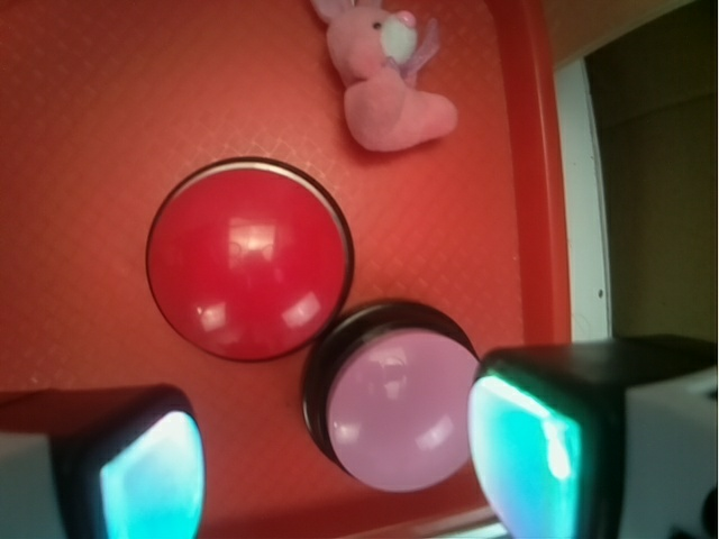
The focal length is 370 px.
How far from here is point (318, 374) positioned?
16.1cm

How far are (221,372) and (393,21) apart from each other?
16.4 centimetres

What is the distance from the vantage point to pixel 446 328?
0.528 ft

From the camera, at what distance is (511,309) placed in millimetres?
193

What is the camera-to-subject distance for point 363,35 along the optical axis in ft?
0.453

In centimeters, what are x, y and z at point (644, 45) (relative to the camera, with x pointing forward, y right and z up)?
(17.4, 16.0, 12.1)

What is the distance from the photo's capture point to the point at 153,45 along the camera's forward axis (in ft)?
0.507

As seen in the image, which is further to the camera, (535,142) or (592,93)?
(592,93)

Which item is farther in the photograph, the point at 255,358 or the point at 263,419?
the point at 263,419

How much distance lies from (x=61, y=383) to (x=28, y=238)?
6.6 cm

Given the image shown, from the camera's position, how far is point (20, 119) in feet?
0.482

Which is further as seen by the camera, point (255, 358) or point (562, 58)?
point (562, 58)

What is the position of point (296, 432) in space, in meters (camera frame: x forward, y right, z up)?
(0.179, -0.022, -0.077)

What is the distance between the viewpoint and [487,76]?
0.585ft

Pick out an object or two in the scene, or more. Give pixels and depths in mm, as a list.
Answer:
- red button [248, 262]: 134 mm

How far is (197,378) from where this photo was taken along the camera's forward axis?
0.553ft

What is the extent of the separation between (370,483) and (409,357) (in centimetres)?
5.6

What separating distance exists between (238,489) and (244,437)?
0.028m
